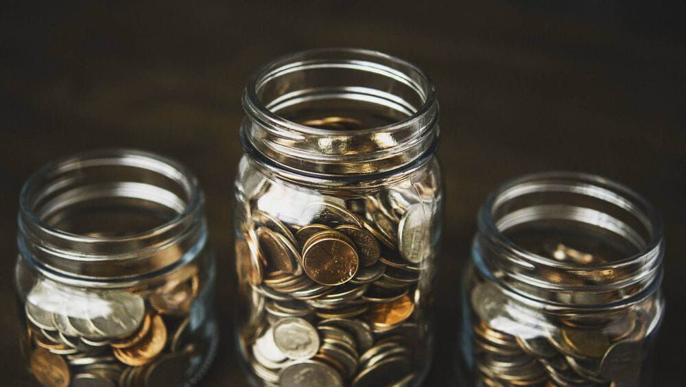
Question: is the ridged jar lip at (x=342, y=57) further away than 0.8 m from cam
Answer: No

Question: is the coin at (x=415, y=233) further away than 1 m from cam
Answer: No

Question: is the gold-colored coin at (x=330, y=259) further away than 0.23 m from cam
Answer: Yes

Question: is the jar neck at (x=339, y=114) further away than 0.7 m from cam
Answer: No

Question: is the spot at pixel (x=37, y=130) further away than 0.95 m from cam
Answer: No

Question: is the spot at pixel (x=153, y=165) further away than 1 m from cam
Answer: No

